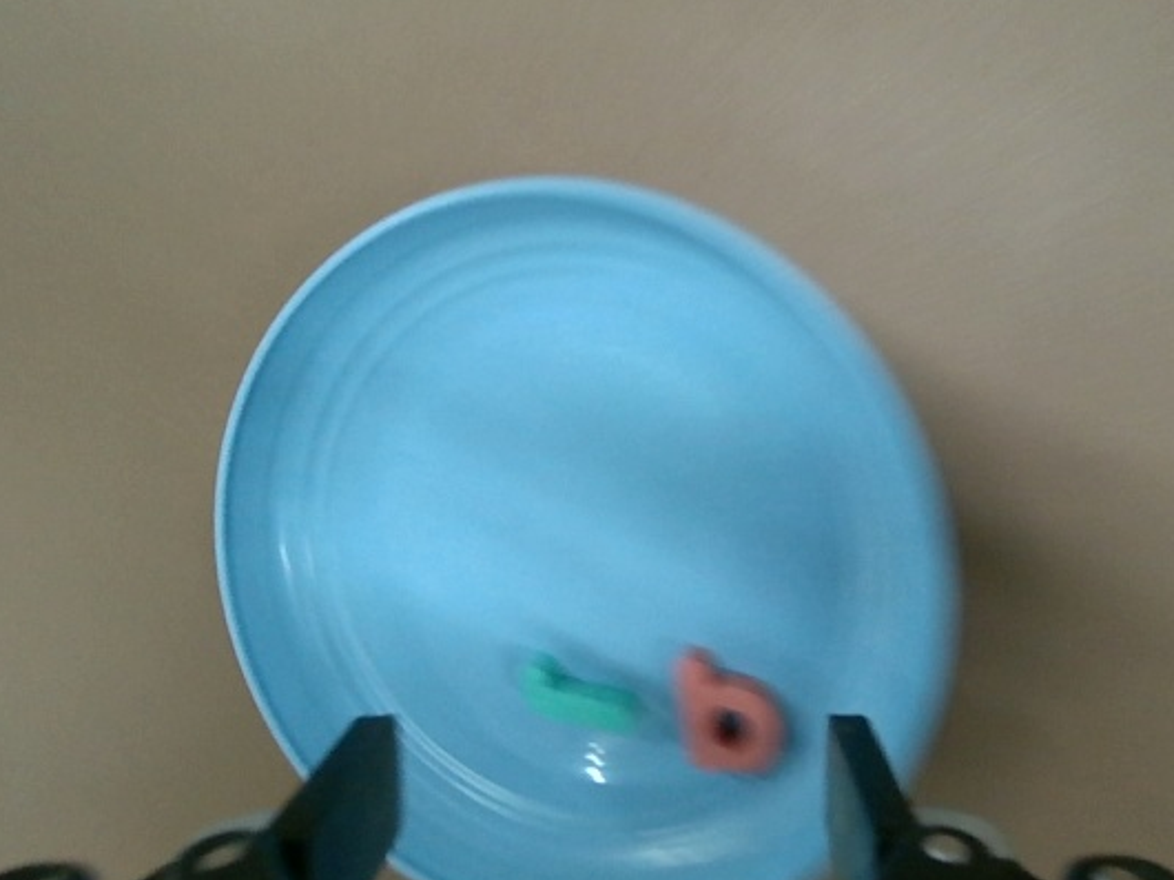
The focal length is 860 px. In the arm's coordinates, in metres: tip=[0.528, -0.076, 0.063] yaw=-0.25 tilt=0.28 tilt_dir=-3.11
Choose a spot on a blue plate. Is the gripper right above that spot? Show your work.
Blue plate: pixel (559, 422)
Where the gripper would land: (695, 612)
Offset right in the image ~ -0.037 m
Offset up in the image ~ 0.049 m
Image right, in the arm's axes = (cos(yaw), sin(yaw)) = (cos(-0.25), sin(-0.25)) = (0.969, -0.247)
Image up, in the arm's axes = (-sin(yaw), cos(yaw)) = (0.247, 0.969)
Move = offset right * image right + offset up * image up = -0.037 * (0.969, -0.247) + 0.049 * (0.247, 0.969) = (-0.024, 0.057) m
New position = tip + move = (0.528, -0.076) + (-0.024, 0.057) = (0.504, -0.019) m
Length of the move = sqrt((-0.024)**2 + 0.057**2) = 0.062 m
Lined up (within 0.02 m)? 0.062 >= 0.02, so no
